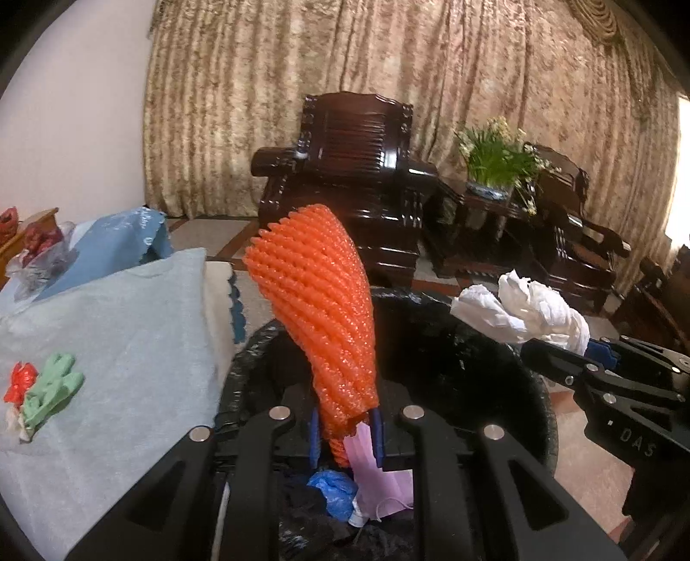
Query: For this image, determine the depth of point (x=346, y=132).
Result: 143.6 centimeters.
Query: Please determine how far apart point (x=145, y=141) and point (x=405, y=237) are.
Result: 234.0 centimeters.
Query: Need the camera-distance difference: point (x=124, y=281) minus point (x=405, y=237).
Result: -81.9 centimeters.
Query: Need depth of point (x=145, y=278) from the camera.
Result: 34.2 centimeters.
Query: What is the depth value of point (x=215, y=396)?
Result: 20.8 centimeters.
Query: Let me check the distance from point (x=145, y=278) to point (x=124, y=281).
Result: 4.5 centimeters.
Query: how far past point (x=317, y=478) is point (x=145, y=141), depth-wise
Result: 119.1 centimeters.
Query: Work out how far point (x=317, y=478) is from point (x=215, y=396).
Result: 24.9 centimeters.
